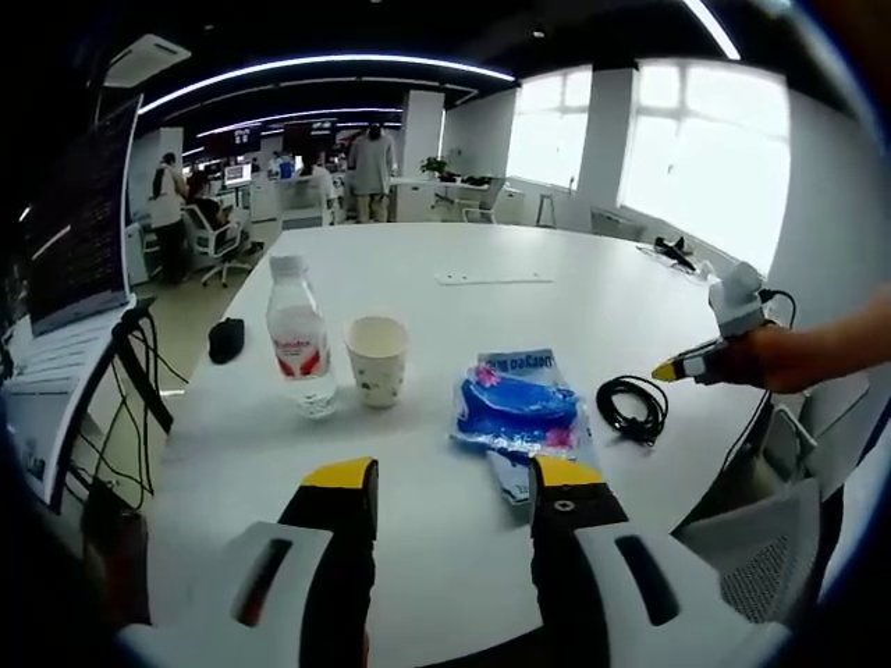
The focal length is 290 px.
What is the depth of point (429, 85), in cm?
439.3
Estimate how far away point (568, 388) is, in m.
0.344
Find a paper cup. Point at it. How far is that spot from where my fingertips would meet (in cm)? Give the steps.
Where the fingertips would meet: at (448, 444), depth ≈ 12.4 cm
Paper cup: at (376, 340), depth ≈ 31.1 cm
Ahead = object depth - fingertip depth = 31.1 - 12.4 = 18.7 cm
Right of the fingertips ≈ -8.2 cm
Down from the fingertips ≈ -4.1 cm
Total distance = √(ahead² + right² + down²) = √(18.7² + (-8.2)² + (-4.1)²) = 20.8 cm
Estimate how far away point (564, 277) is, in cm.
73.2
